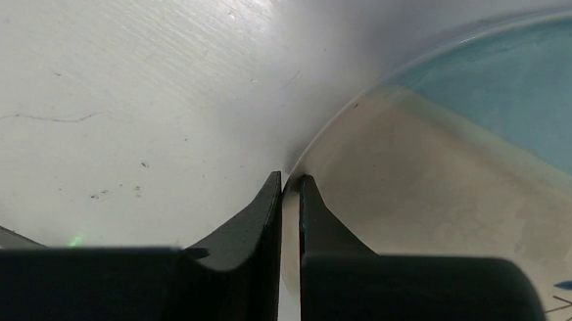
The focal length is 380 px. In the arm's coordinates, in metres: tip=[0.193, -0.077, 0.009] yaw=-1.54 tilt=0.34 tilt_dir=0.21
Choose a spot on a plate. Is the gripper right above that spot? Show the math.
Plate: at (483, 150)
Going straight down, the gripper lands at: (296, 165)
Offset right in the picture ≈ 0.070 m
Offset up in the picture ≈ 0.015 m
Picture right, in the arm's axes = (cos(yaw), sin(yaw)) = (cos(-1.54), sin(-1.54)) = (0.031, -1.000)
Picture up, in the arm's axes = (-sin(yaw), cos(yaw)) = (1.000, 0.031)
Move = offset right × picture right + offset up × picture up = 0.070 × (0.031, -1.000) + 0.015 × (1.000, 0.031) = (0.017, -0.070) m
Goal = tip + move = (0.193, -0.077) + (0.017, -0.070) = (0.210, -0.147) m
Distance to move = √(0.017² + (-0.070)²) = 0.072 m
Lined up (within 0.02 m)? 0.072 ≥ 0.02, so no
